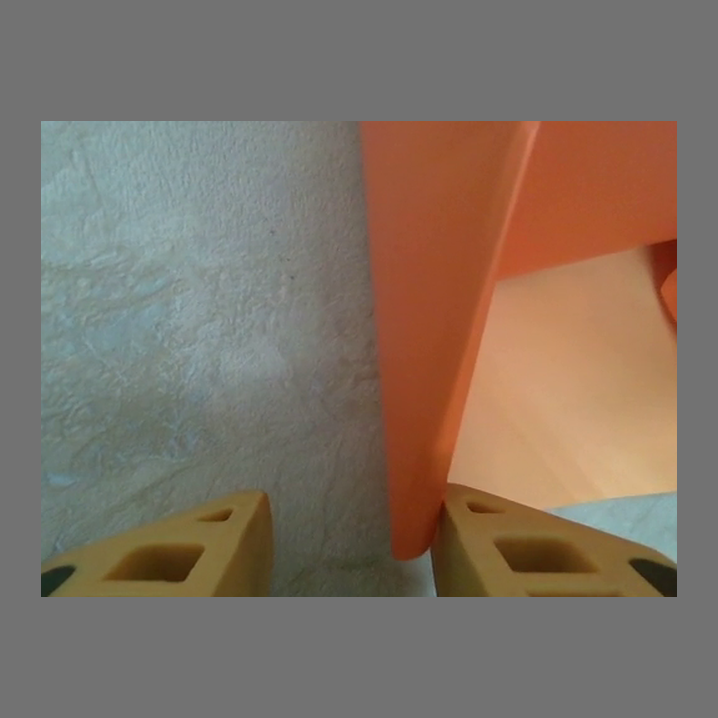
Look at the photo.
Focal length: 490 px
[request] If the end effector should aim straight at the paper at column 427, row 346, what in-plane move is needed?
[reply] Right: 15 mm, up: 28 mm
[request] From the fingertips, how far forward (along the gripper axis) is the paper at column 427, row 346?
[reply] 14 mm
